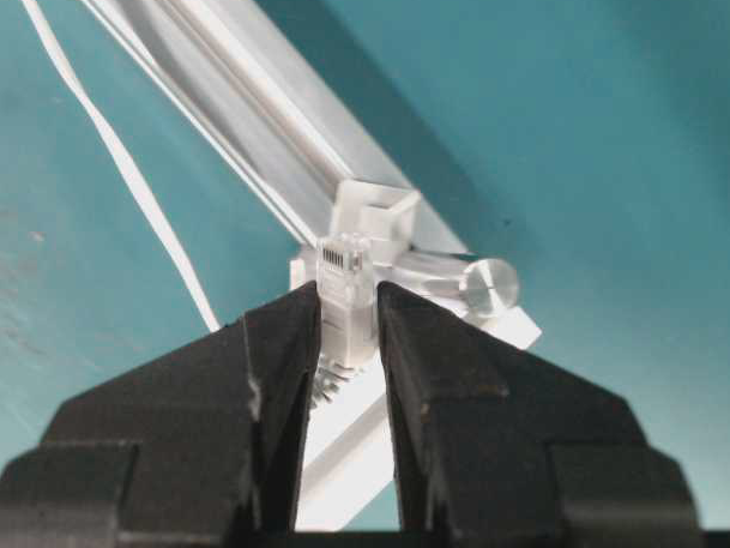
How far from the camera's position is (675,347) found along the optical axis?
0.826 feet

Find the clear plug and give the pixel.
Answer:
(347,295)

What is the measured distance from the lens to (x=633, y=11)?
0.243 meters

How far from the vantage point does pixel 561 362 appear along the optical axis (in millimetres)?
245

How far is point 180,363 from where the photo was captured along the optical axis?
0.096 metres

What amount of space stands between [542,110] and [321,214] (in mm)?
83

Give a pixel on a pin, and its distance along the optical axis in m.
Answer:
(489, 285), 0.171 m

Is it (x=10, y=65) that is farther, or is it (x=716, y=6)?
(x=716, y=6)

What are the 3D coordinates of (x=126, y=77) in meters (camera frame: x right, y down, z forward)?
(-0.066, -0.054, 0.216)

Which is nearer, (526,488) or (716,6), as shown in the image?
(526,488)

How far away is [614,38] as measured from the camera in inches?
9.55

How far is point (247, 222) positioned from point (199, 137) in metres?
0.027

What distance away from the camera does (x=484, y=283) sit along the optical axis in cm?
17.1

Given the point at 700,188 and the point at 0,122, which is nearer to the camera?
the point at 0,122

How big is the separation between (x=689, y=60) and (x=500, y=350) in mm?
185

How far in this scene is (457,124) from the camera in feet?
0.769

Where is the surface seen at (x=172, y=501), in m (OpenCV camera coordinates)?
(-0.018, 0.021, 0.071)

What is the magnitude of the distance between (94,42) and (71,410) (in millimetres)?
158

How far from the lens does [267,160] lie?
0.200m
